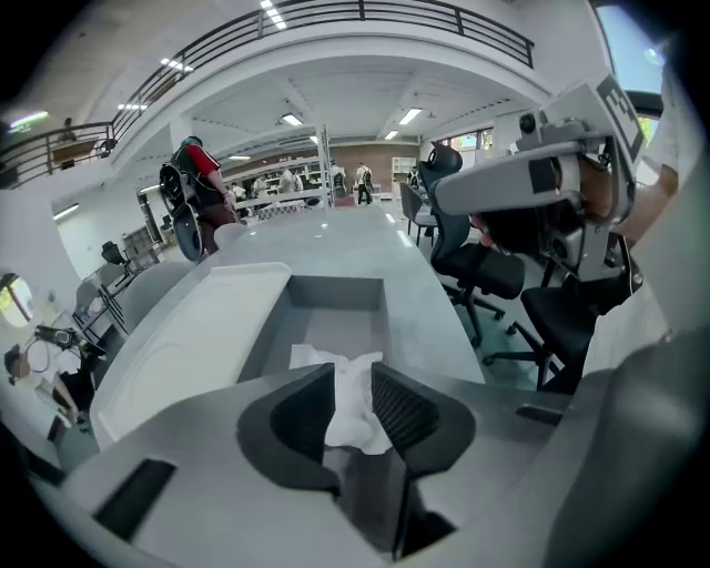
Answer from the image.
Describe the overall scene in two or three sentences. A black two-jawed gripper is at a soft white item, like tissue or cloth, by an open grey container on a long pale table. Around it is a bright, white-walled room with black office chairs, several people and a railed upper level. Another piece of grey equipment with a black-and-white marker is on the right.
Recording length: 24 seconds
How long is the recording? 24 seconds
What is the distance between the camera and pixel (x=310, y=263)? 0.384m
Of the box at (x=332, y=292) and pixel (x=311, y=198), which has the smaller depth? The box at (x=332, y=292)
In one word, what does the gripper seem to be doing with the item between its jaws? Grasping
